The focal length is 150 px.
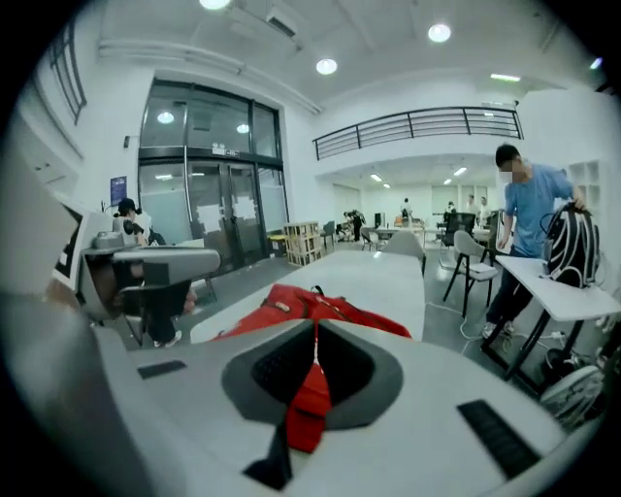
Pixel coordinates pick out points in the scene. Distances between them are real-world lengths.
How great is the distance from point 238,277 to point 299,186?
117.73 inches

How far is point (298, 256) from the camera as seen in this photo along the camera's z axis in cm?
304.1

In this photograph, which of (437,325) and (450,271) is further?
(450,271)

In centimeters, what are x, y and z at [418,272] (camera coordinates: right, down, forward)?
(54.8, 13.6, 68.7)

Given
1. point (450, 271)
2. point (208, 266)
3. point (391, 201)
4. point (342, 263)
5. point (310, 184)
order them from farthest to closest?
1. point (391, 201)
2. point (310, 184)
3. point (450, 271)
4. point (342, 263)
5. point (208, 266)

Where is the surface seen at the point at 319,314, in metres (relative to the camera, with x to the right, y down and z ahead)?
(0.008, 0.160, 0.331)

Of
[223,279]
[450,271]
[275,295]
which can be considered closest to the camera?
[275,295]

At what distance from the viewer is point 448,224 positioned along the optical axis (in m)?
1.963

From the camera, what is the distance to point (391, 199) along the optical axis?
6.165 meters

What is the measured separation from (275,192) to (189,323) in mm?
3556

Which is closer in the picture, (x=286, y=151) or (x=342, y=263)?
(x=342, y=263)

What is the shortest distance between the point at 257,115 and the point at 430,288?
5521 millimetres

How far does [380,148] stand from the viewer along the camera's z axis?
3384 millimetres

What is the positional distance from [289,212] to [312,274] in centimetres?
367.3

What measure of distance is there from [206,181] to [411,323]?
3650 mm

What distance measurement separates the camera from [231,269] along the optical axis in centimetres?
306.9

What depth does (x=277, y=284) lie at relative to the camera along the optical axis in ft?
1.561

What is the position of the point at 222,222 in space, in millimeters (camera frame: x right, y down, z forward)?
(-2036, -524, 2849)

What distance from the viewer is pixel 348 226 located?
20.361ft

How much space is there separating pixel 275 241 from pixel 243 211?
1101 mm

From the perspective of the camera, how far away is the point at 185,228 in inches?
89.65

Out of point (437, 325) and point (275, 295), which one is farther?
point (437, 325)

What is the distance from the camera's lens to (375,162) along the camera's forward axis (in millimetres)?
3644
